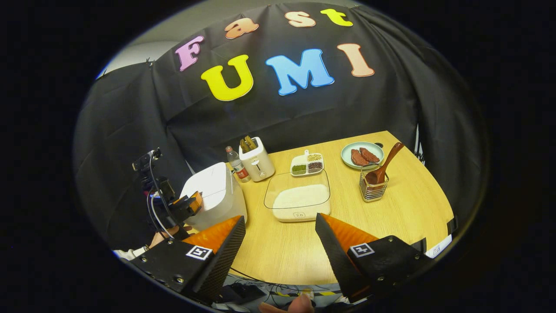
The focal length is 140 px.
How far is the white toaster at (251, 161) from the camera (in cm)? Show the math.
Real size: about 12.4 cm
Edges: (243, 166), (267, 154)
Size in pixels = sqrt((267 - 243)^2 + (166 - 154)^2) = 27 px
Depth = focal length * real size / size in pixels = 140 * 12.4 / 27 = 64.3 cm
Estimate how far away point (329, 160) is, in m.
0.647
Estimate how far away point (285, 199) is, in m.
0.496
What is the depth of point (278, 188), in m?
0.547
